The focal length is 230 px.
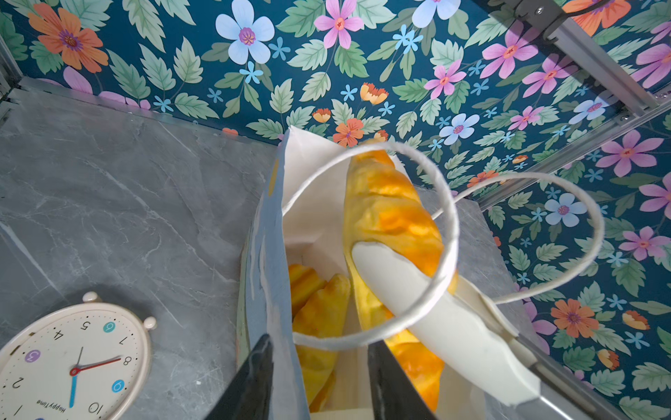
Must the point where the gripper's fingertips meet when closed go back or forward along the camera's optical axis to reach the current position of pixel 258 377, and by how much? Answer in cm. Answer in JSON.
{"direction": "back", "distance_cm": 2.1}

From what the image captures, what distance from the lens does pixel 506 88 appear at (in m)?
0.489

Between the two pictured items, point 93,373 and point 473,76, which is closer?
point 93,373

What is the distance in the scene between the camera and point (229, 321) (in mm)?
339

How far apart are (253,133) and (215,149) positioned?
0.099m

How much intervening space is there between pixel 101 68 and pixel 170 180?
0.211 metres

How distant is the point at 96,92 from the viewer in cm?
42.7

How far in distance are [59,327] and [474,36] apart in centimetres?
68.9

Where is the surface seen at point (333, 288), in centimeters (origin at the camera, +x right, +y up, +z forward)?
(1.3, -8.1, 26.8)

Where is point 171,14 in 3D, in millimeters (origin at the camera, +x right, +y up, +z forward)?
(-223, 273, 346)

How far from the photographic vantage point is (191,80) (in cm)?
42.4

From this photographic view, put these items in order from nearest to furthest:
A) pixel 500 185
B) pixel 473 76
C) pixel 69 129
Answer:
1. pixel 69 129
2. pixel 473 76
3. pixel 500 185

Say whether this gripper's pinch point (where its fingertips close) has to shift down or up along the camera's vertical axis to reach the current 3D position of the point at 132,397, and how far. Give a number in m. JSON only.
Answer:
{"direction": "down", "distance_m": 0.130}

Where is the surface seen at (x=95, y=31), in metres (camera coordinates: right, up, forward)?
(-0.343, 0.256, 0.353)

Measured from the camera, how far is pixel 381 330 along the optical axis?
11.6cm

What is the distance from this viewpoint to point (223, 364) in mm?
313

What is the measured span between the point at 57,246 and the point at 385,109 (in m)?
0.576

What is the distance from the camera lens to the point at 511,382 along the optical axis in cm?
9.3

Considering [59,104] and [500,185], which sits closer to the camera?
[59,104]

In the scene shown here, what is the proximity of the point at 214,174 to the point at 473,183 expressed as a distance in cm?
76.1

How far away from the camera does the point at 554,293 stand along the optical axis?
65.0cm

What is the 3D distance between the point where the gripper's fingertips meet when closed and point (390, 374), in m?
0.032

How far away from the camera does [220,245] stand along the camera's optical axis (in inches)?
15.09

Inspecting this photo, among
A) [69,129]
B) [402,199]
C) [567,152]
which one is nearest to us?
[402,199]

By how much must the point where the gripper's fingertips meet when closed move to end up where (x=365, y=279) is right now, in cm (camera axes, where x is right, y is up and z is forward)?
(2.4, 1.8, 3.0)

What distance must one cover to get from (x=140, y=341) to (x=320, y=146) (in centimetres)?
28.8

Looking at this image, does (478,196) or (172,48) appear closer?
(172,48)
